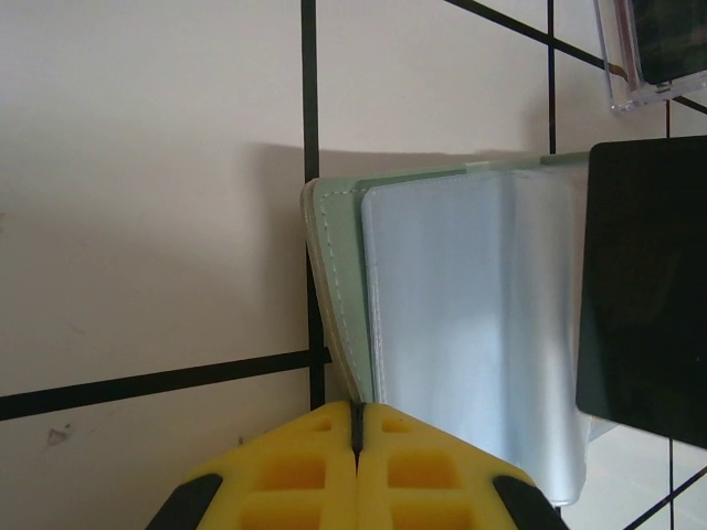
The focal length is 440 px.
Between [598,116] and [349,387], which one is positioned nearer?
[349,387]

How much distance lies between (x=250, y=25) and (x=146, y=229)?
50 millimetres

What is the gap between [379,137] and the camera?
0.114 meters

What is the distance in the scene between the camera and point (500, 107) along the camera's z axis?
0.464 ft

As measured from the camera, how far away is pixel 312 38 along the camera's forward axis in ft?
0.337

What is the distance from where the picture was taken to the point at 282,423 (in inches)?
3.90

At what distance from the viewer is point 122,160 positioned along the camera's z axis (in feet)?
0.264

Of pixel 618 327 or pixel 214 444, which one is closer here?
pixel 214 444

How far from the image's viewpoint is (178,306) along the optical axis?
0.283 ft

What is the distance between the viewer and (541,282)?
0.131 m

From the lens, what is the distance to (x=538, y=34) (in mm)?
153

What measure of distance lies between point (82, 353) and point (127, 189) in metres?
0.031

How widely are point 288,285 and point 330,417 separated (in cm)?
3.1

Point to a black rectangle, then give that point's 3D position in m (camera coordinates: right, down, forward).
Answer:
(646,298), at (0.081, 0.008, 0.118)

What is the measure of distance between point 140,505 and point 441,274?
81 mm

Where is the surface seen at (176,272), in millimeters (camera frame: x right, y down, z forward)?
(-35, 1, 86)

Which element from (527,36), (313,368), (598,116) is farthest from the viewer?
(598,116)

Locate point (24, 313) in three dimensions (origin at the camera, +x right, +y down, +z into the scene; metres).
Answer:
(-0.055, 0.008, 0.073)
